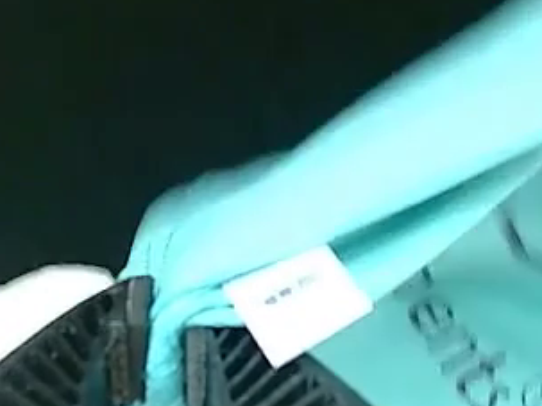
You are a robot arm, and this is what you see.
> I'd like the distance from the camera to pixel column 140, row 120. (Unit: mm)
about 218 mm
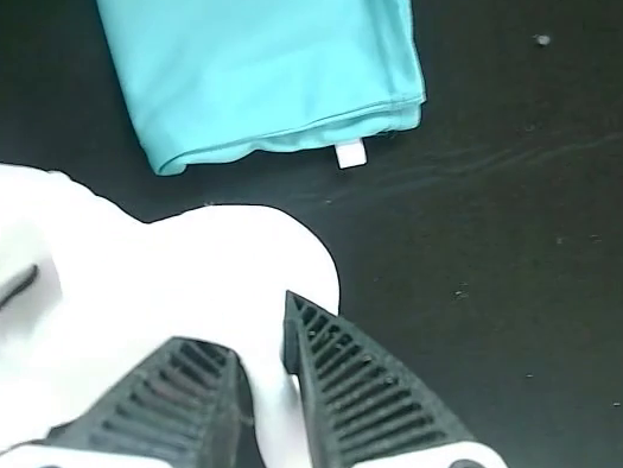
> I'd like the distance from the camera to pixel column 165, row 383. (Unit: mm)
about 97 mm
